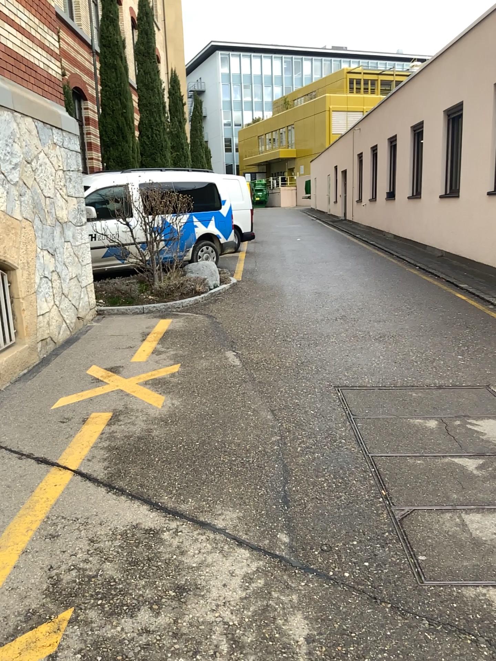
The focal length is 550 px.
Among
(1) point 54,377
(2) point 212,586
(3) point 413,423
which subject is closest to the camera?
(2) point 212,586

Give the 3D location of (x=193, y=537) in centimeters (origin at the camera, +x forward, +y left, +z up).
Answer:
(248, 24, -96)

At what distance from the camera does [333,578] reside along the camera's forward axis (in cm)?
222

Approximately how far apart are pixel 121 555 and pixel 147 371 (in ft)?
8.07

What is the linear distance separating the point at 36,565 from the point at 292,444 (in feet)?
5.34

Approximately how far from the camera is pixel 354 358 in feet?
16.4

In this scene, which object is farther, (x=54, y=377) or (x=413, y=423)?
(x=54, y=377)

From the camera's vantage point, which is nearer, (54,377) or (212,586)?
(212,586)

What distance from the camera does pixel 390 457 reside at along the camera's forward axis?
10.5 ft

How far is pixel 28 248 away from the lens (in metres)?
4.84

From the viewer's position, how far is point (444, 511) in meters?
2.67

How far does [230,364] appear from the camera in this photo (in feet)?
16.2

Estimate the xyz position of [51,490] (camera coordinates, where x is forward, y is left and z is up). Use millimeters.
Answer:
(2873, 1019, -874)

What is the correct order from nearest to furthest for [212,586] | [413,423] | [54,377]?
[212,586] → [413,423] → [54,377]

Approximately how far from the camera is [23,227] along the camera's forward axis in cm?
478

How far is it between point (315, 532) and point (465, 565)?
64 cm

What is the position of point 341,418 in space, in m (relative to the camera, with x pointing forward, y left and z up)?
(3.79, -0.65, -0.66)

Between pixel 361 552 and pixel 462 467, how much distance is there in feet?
3.38

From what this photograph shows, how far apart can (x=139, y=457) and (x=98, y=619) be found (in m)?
1.27

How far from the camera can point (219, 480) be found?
2.97m

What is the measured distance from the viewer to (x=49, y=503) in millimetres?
2754

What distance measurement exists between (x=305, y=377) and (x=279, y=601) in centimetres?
258
